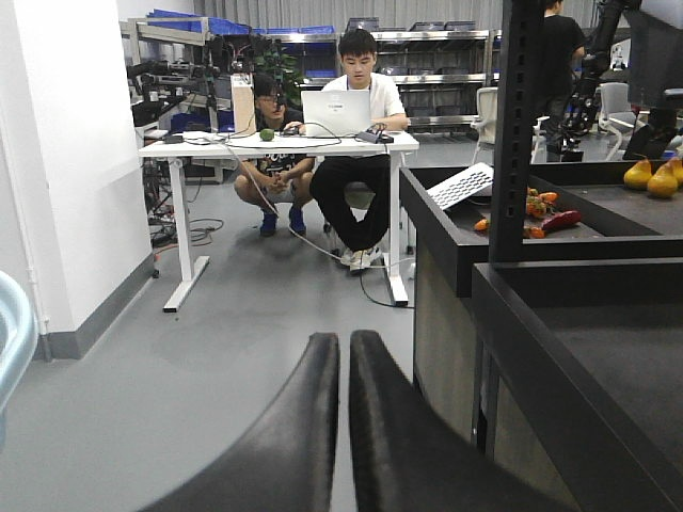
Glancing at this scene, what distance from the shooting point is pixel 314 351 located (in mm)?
106

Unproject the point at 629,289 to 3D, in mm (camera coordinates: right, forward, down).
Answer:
(454, 827, 79)

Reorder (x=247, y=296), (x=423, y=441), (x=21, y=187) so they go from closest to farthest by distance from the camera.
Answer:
1. (x=423, y=441)
2. (x=21, y=187)
3. (x=247, y=296)

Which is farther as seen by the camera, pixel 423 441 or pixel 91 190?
pixel 91 190

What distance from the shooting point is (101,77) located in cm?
234.5

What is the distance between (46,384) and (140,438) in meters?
0.535

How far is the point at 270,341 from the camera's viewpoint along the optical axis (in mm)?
2141

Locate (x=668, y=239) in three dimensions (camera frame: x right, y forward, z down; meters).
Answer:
(0.568, 0.911, 0.000)

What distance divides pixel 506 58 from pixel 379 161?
2010mm

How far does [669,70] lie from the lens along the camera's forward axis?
1.899 meters

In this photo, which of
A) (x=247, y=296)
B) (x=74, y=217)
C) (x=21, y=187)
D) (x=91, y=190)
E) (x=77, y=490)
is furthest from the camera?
(x=247, y=296)

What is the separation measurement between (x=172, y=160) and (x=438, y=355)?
1.684 metres

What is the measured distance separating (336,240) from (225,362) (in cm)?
142.0

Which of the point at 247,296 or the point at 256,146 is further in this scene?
the point at 247,296

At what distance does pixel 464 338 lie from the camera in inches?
44.64

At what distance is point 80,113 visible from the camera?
7.007ft

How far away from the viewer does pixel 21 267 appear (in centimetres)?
194.2

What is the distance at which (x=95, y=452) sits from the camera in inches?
60.65

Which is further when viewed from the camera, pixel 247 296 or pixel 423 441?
pixel 247 296

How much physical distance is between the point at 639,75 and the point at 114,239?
2.277 metres

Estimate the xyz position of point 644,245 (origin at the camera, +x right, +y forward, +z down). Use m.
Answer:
(0.530, 0.917, 0.011)

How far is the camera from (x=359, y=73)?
110.61 inches

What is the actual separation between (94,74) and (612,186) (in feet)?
6.719
